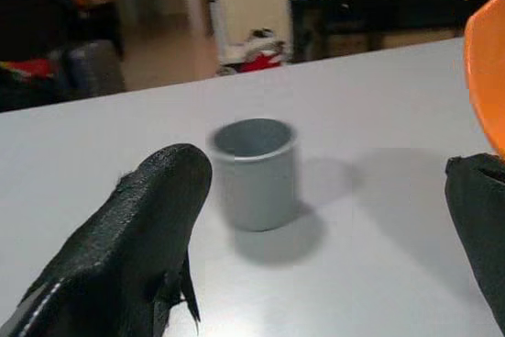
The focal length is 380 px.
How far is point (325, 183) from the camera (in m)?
0.38
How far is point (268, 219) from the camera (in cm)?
31.4
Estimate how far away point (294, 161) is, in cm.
31.2
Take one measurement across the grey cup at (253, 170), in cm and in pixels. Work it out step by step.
True span ≈ 10.5 cm
Endpoints: (251, 118), (257, 231)
Span in the image = sqrt((257 - 251)^2 + (231 - 118)^2) = 113 px
